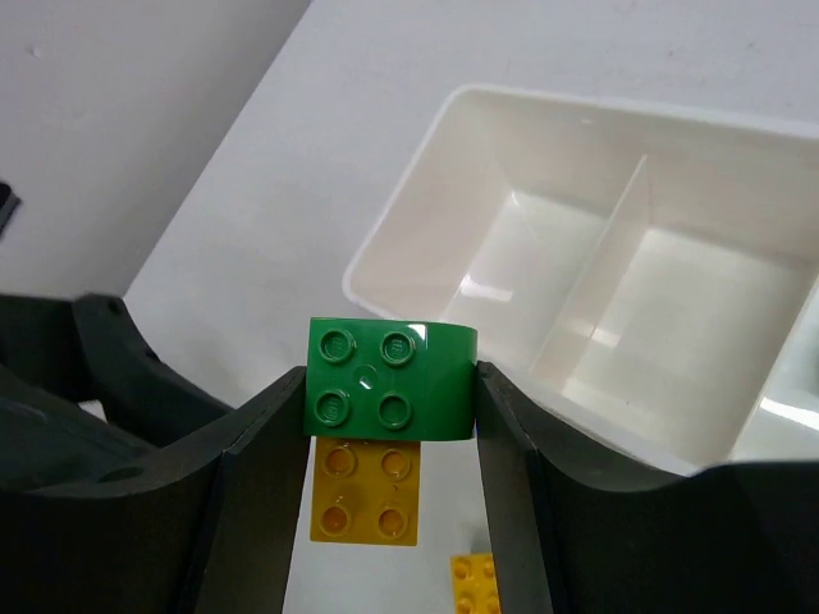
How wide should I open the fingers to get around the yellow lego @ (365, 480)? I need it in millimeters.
Roughly 27 mm.
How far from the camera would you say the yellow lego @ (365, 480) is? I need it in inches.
Roughly 5.2 in.
